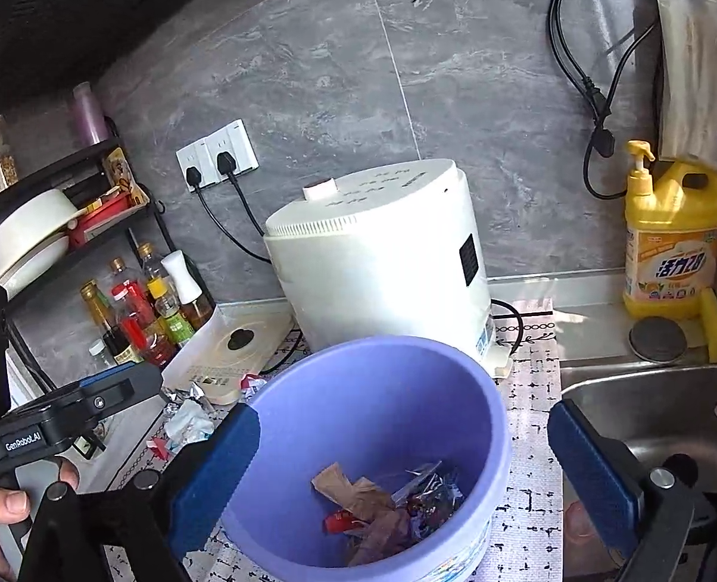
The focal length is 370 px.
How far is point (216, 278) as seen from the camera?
29.10 inches

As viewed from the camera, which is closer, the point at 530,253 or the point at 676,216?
the point at 676,216

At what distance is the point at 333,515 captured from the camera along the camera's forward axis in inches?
11.65

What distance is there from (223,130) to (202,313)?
1.229ft

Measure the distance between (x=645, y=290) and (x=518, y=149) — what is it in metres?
0.250

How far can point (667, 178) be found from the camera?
0.981 feet

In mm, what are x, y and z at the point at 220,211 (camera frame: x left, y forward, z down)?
(260, 640, -147)

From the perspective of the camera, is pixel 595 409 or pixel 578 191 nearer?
pixel 595 409

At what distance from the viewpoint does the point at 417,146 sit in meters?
0.463

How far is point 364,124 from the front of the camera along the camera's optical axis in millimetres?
470

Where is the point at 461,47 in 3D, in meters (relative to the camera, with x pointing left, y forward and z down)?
(-0.118, 0.369, -0.305)

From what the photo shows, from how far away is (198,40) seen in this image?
0.468 meters

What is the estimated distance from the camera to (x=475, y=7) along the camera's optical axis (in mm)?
332

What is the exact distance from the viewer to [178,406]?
20.53 inches

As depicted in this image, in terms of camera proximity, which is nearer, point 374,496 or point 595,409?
point 374,496

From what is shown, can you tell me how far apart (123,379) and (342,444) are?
0.223 meters

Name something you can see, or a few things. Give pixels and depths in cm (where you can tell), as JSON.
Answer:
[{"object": "purple bucket", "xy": [479, 414]}, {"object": "sink", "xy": [670, 414], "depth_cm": 32.8}, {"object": "brown paper", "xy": [351, 491], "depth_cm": 29.0}]

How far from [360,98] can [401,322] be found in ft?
1.047
